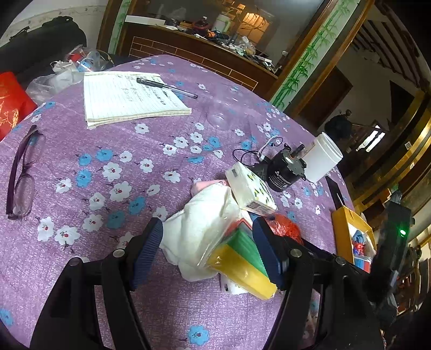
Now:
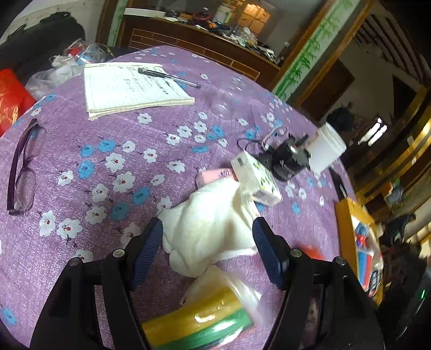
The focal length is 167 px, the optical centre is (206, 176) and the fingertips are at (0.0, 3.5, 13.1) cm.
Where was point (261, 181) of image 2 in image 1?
[255, 192]
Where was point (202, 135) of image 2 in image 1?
[198, 145]
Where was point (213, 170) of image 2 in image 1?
[208, 181]
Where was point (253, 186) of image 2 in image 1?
[247, 198]
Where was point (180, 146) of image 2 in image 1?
[176, 157]
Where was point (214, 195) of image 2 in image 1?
[208, 205]
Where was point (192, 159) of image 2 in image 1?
[187, 170]
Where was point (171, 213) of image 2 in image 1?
[168, 223]
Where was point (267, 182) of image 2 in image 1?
[261, 193]
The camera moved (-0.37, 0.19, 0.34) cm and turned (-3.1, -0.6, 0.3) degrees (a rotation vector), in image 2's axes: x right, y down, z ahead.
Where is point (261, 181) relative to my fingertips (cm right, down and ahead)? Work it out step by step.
Same point in image 1: (255, 192)
Lens distortion: small
Corrected for the turn = (255, 192) rotated by (3.1, 0.6, -0.3) degrees = (257, 183)
Parallax in x = 257 − 261 = -4 px, too small to triangulate
Depth by eye ≈ 16.4 cm
Right of the camera ≈ 5.6 cm
Down from the camera ≈ 0.5 cm
Offset = (right, down, depth) − fingertips = (5.6, 0.5, 16.4) − (0.0, 3.5, 13.1) = (5.6, -3.0, 3.3) cm
Is that point where the fingertips would close? no
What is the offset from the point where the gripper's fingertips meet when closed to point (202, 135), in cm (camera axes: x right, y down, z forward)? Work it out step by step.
Same point in image 1: (198, 145)
Lens distortion: small
Corrected for the turn = (198, 145) rotated by (3.1, 0.6, -0.3) degrees = (199, 136)
Parallax in x = 199 − 202 = -3 px, too small to triangulate
Depth by eye ≈ 24.6 cm
Right of the camera ≈ -0.6 cm
Down from the camera ≈ -6.3 cm
Offset = (right, down, depth) − fingertips = (-0.6, -6.3, 24.6) − (0.0, 3.5, 13.1) = (-0.6, -9.8, 11.5) cm
Is that point where the fingertips would close? no
